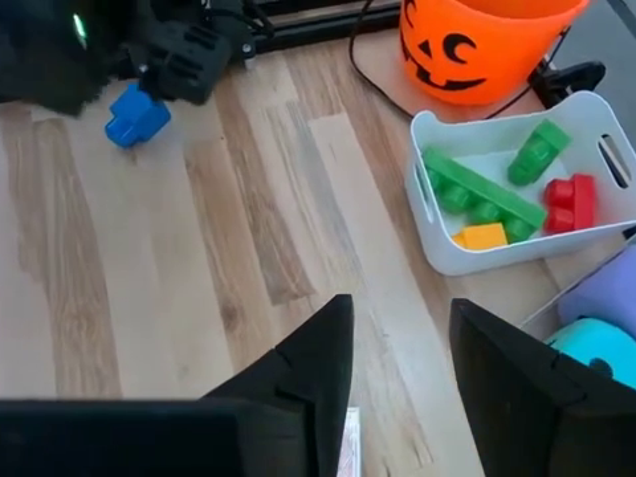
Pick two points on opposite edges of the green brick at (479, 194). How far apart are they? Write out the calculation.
Actual span ≈ 4.0 cm
Edges: (468, 216), (488, 178)
Span in the image = sqrt((488 - 468)^2 + (216 - 178)^2) = 43 px
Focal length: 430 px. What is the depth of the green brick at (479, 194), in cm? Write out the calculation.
Distance from the camera = focal length * actual span / span in the image = 430 * 4.0 / 43 = 40.0 cm
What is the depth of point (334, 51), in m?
0.505
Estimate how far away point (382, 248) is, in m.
0.412
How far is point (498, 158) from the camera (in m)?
0.456
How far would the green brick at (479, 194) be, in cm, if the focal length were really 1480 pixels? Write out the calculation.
Distance from the camera = focal length * actual span / span in the image = 1480 * 4.0 / 43 = 137.7 cm
